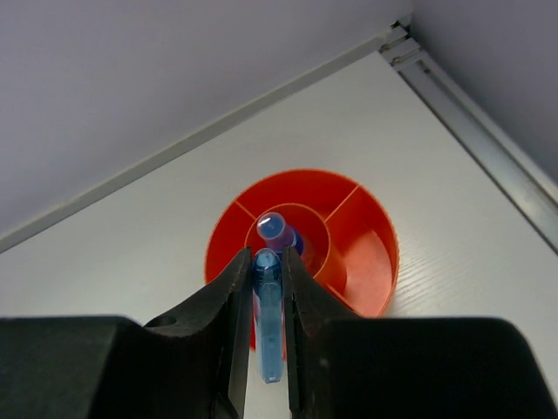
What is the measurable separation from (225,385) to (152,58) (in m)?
0.397

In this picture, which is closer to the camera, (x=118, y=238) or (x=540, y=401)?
(x=540, y=401)

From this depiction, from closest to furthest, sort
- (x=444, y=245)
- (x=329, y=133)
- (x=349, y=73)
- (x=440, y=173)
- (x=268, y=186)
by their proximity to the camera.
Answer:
1. (x=268, y=186)
2. (x=444, y=245)
3. (x=440, y=173)
4. (x=329, y=133)
5. (x=349, y=73)

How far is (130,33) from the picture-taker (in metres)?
0.352

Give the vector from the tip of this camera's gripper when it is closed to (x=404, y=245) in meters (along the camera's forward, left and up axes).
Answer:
(0.183, -0.125, -0.013)

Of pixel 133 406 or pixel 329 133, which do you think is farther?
pixel 329 133

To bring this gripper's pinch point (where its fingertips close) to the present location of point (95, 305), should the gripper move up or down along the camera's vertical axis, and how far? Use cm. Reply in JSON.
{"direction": "down", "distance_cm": 8.9}

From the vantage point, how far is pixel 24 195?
1.532 ft

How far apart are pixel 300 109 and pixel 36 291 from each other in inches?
15.99

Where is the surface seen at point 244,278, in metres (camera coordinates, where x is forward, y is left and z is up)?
(0.109, 0.011, -0.021)

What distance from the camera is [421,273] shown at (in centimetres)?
31.8

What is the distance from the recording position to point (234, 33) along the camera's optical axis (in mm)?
394

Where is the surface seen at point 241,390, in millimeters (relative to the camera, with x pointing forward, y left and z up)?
(97, 11, -51)

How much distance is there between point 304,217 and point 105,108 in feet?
1.011

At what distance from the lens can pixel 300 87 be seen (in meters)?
0.456

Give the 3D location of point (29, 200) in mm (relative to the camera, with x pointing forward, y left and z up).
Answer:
(477, 352, 16)

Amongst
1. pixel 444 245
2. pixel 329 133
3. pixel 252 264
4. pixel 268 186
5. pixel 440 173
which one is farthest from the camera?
pixel 329 133

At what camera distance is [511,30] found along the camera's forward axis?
31.5 cm

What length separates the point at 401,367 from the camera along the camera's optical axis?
31mm

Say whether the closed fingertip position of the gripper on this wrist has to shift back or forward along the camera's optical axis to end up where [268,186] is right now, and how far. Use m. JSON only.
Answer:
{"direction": "forward", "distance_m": 0.147}

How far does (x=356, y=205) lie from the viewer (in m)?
0.275

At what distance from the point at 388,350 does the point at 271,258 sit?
0.115 metres

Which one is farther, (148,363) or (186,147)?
(186,147)

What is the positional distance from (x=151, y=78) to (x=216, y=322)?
1.307ft

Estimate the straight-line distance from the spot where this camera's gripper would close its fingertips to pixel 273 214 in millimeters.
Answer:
55

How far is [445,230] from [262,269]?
247mm

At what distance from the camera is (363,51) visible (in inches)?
18.04
